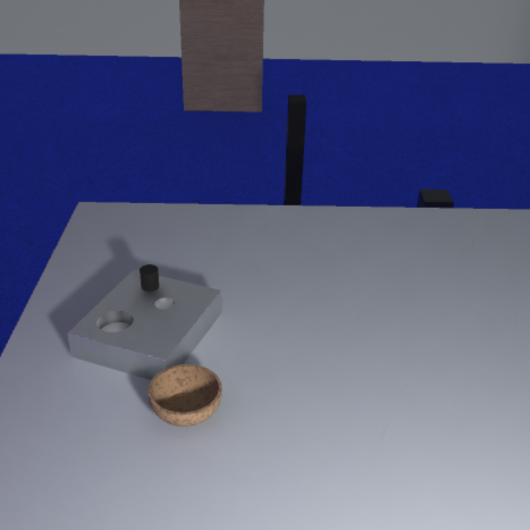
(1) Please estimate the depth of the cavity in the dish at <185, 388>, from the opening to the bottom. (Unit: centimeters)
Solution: ~3 centimeters
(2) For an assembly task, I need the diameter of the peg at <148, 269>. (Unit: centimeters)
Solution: ~2 centimeters
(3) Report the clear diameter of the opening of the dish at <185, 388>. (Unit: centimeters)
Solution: ~7 centimeters
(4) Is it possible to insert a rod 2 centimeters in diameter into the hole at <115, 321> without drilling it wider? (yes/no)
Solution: Yes
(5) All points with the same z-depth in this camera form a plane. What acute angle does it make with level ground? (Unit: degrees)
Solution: ~58°
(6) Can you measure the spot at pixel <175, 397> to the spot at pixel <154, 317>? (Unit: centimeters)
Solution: ~11 centimeters
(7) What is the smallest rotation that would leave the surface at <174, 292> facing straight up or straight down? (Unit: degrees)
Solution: ~1°
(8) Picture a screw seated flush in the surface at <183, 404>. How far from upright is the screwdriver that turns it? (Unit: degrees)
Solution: ~0°
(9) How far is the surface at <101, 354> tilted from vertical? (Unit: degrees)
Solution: ~0°
